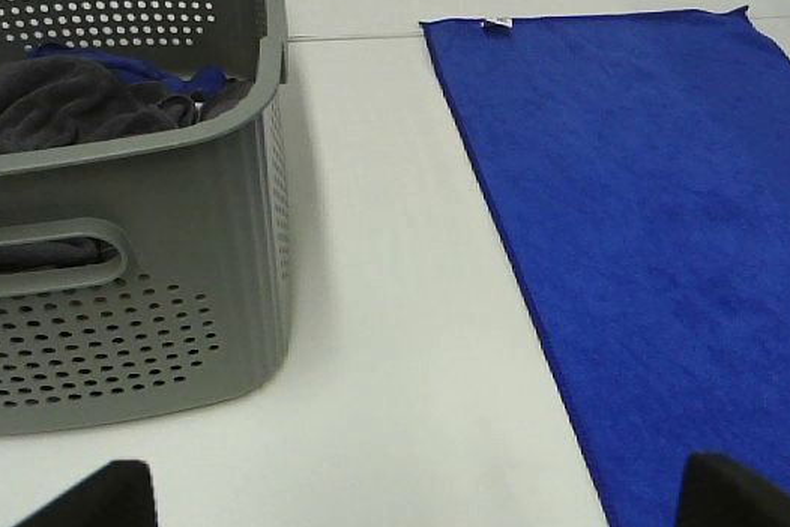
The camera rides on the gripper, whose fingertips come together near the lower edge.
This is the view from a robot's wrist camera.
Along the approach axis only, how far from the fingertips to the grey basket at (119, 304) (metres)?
0.214
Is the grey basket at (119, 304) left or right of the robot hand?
left
